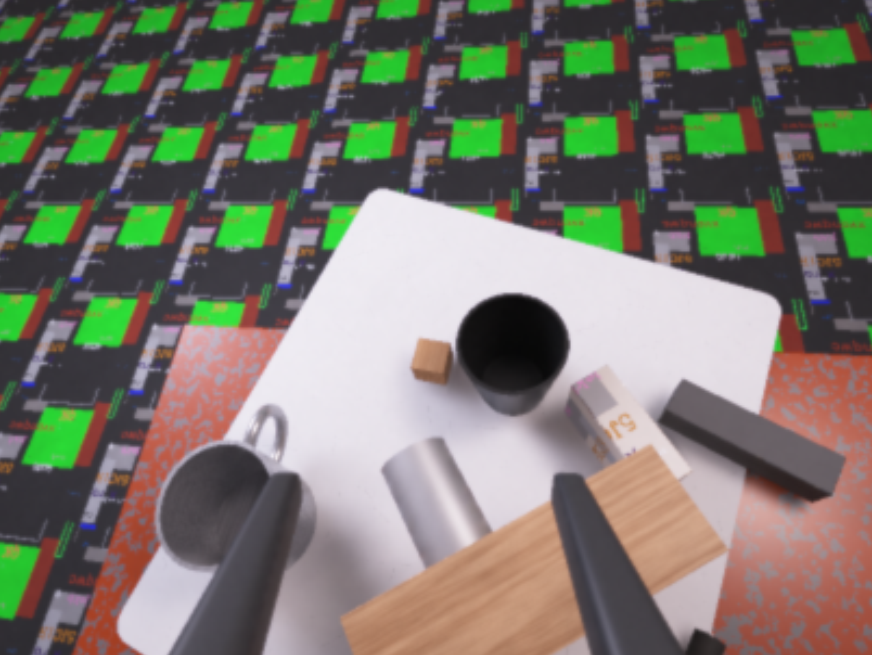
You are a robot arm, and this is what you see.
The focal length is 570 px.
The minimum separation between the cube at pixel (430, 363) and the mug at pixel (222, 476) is 0.10 meters.
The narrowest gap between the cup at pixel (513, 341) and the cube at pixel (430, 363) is 0.02 meters.
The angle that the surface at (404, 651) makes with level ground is 0 degrees.
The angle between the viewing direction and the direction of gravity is 27 degrees.
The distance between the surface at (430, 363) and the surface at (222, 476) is 0.17 meters.
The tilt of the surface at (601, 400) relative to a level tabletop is 1 degree.
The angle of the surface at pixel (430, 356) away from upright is 90 degrees.
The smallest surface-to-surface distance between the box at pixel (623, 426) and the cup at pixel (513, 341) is 0.01 meters.
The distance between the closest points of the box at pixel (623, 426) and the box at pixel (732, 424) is 0.02 meters.
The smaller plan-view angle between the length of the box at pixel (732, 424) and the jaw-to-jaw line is 34 degrees.
